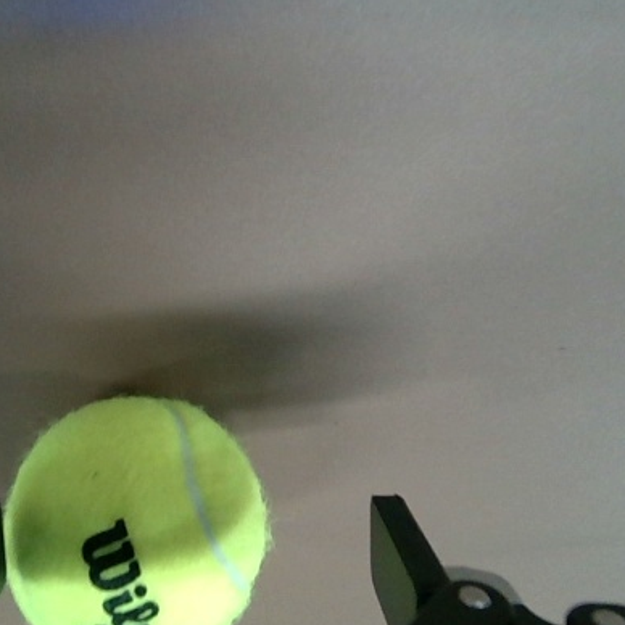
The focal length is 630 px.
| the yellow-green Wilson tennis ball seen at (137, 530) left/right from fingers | 1 cm to the left. |
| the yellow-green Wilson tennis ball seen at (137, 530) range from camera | 14 cm. |
